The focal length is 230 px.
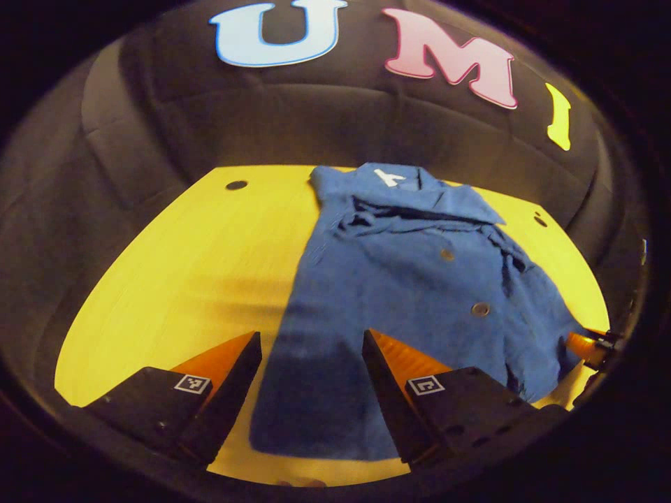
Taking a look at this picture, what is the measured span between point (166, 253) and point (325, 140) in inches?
19.85

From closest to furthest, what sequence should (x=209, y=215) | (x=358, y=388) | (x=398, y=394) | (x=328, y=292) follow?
1. (x=398, y=394)
2. (x=358, y=388)
3. (x=328, y=292)
4. (x=209, y=215)

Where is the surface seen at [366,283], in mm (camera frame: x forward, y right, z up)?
(275, 39, -45)

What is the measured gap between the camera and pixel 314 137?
1.776ft

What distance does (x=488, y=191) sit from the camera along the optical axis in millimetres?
569

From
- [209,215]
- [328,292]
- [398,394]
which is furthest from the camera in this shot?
[209,215]

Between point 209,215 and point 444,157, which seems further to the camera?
point 444,157

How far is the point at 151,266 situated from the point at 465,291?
1.528 feet

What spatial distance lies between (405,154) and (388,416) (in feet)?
2.127

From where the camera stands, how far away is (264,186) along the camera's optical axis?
1.525 ft

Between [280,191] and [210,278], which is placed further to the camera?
[280,191]

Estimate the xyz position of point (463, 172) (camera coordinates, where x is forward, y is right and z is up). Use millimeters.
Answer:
(564, 400, 270)

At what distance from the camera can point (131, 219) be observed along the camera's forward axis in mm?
529

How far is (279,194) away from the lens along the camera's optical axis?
0.435 meters

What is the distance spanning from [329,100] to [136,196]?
2.336 feet

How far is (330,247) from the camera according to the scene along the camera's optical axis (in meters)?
0.314

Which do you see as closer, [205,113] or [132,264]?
[132,264]

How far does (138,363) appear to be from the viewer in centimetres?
14.6

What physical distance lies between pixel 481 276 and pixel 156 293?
0.469 m

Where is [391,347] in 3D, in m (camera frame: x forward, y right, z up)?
(0.123, 0.036, -0.066)

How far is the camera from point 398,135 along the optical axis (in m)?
0.515

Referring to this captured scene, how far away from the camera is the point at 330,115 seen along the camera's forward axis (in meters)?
0.485

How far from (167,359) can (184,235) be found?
0.246 metres
